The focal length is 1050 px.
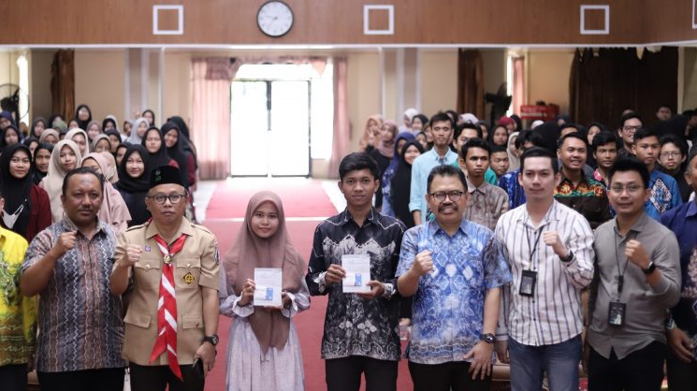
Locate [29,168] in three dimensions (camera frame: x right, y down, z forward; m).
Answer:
(-2.23, -0.19, 7.24)

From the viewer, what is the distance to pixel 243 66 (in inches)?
873

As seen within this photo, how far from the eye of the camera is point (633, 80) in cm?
1677

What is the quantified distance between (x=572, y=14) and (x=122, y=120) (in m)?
8.29

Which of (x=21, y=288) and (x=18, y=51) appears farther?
(x=18, y=51)

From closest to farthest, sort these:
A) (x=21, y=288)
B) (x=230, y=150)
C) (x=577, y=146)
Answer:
(x=21, y=288) < (x=577, y=146) < (x=230, y=150)

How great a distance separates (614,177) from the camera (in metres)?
4.49

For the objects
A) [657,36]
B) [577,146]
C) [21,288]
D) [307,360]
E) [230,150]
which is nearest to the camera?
[21,288]

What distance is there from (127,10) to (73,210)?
11.9m

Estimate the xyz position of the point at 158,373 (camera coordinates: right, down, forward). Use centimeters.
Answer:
(-80, 75, 439)

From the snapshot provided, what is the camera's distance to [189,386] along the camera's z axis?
4382 mm

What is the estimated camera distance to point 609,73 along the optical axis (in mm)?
16768

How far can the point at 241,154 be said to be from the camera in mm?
22596

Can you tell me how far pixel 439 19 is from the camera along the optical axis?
16.0 meters

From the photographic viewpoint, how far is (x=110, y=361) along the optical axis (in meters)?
4.36

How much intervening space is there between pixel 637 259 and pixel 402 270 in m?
0.94

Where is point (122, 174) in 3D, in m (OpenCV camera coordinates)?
(-1.78, -0.16, 8.17)

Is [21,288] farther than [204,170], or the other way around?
[204,170]

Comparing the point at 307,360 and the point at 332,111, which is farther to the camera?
the point at 332,111

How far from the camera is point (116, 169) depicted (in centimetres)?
979

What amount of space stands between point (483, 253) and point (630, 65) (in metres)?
13.1

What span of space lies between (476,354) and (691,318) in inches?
36.6

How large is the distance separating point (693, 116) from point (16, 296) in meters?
10.3
